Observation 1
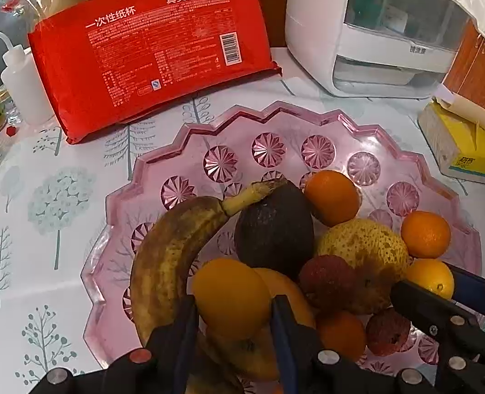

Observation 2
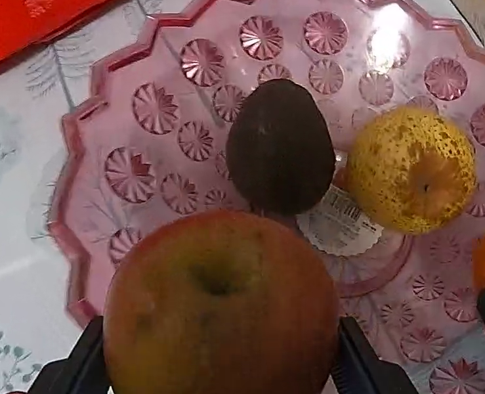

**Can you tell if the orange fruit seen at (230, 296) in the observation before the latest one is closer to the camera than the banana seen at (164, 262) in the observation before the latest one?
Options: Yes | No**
Yes

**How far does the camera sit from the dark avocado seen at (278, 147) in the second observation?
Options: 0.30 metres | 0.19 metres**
0.19 metres

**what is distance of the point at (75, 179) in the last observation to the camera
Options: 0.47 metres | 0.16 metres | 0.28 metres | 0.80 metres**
0.16 metres

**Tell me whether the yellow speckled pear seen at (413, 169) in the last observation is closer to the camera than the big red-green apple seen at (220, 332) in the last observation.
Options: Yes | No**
No

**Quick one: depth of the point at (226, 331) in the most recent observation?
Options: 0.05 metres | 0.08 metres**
0.08 metres

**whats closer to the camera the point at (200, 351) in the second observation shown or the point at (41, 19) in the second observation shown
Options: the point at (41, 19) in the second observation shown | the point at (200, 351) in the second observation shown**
the point at (200, 351) in the second observation shown

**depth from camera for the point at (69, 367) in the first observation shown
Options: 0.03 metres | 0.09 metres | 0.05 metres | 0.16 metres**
0.16 metres

